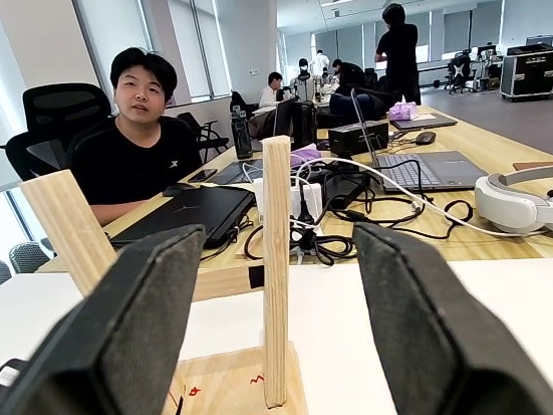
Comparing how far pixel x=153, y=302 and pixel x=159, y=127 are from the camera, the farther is pixel x=159, y=127.
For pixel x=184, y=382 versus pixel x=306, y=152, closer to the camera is pixel x=184, y=382.
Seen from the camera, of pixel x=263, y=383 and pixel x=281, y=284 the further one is pixel x=263, y=383.
